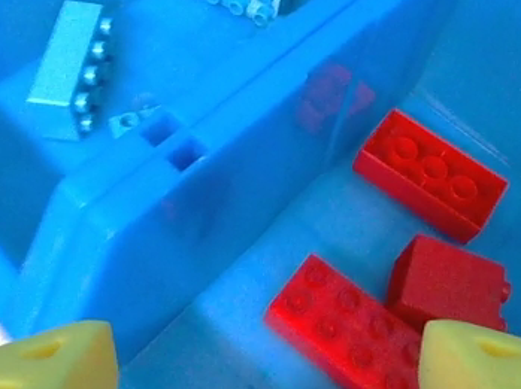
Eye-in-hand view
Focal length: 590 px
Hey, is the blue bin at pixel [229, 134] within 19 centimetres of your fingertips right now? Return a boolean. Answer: true
